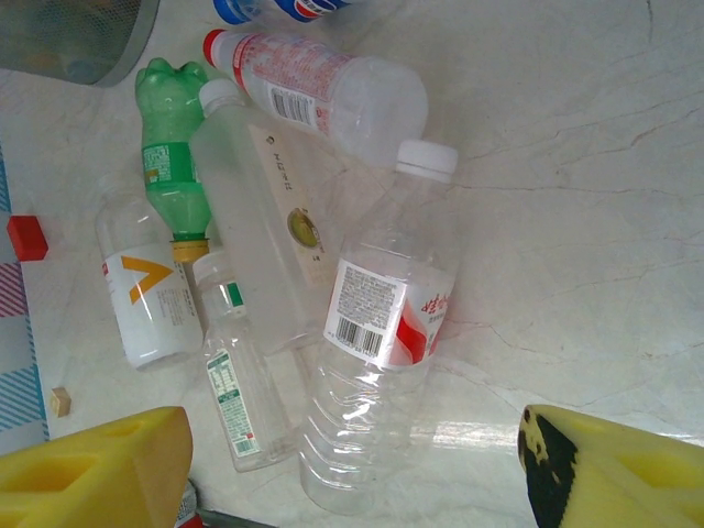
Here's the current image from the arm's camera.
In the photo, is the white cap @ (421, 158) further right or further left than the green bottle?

right

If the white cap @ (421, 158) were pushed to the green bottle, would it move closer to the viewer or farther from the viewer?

farther

